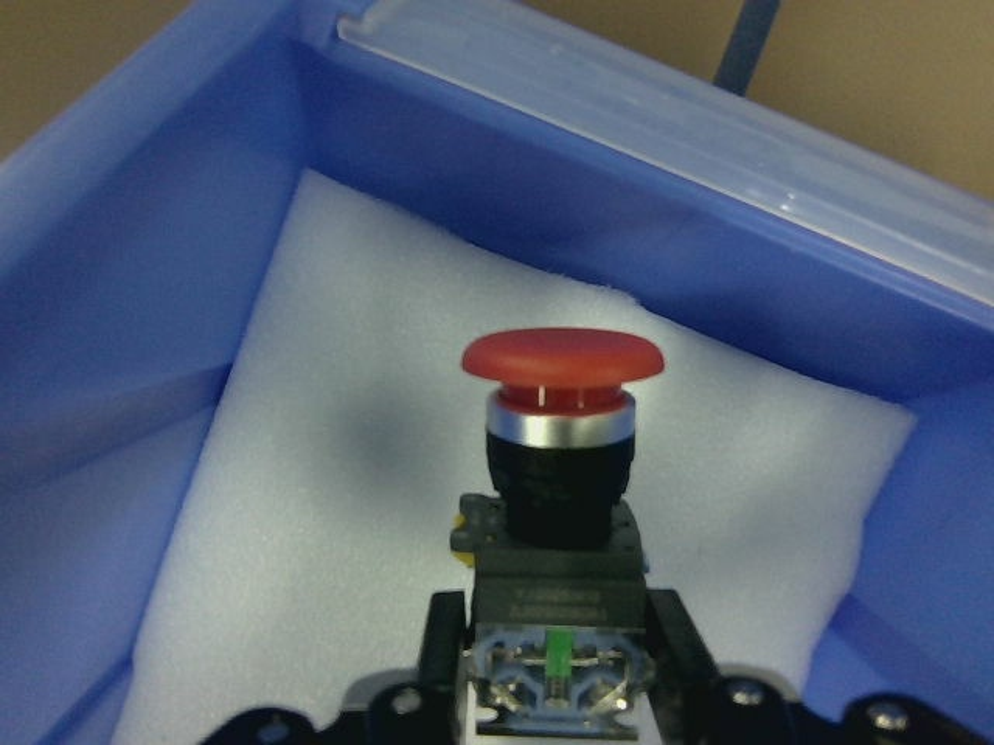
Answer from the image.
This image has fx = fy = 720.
* **lateral gap to the blue plastic bin near [516, 131]:** 0.8 centimeters to the left
* **TCP vertical move in camera frame for the blue plastic bin near [516, 131]:** Up
